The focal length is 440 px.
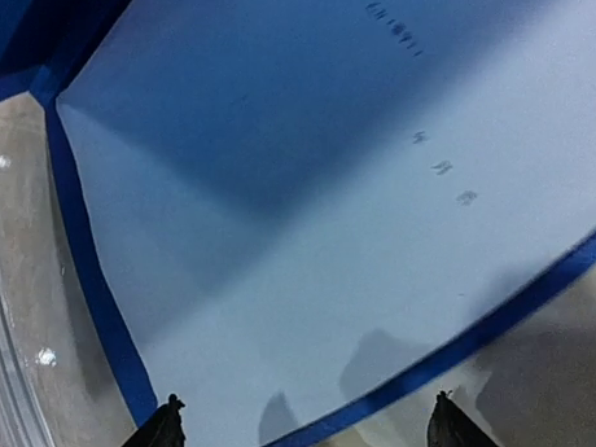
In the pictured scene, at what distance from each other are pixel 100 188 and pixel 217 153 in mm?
78

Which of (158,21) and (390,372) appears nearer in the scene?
(390,372)

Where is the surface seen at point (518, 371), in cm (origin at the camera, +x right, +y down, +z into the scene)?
(5.7, 3.9, 10.1)

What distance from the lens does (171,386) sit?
165 millimetres

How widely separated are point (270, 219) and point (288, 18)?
0.234 ft

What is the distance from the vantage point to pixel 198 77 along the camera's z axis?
6.58 inches

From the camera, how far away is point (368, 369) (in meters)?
0.121

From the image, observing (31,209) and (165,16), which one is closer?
(165,16)

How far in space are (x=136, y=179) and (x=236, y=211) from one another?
60mm

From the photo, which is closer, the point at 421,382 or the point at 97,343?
the point at 421,382

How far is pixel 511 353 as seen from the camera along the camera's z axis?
0.102m

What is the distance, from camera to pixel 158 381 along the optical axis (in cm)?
17.0

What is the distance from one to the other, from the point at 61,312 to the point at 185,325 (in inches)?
4.32

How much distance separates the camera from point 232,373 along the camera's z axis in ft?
0.485

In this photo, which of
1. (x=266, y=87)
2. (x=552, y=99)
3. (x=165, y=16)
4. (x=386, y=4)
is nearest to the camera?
(x=552, y=99)

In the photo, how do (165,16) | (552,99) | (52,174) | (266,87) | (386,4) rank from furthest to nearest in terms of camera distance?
(52,174), (165,16), (266,87), (386,4), (552,99)

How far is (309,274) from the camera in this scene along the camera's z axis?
0.134 metres

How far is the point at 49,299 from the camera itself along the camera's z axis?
23.0 cm

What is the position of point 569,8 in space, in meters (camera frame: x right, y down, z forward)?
(0.075, -0.059, 0.096)

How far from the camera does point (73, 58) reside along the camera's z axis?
0.727ft

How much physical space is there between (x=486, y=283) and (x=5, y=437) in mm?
362

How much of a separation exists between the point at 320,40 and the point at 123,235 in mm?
117

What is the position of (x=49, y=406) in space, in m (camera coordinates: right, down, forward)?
(-0.153, 0.115, 0.230)
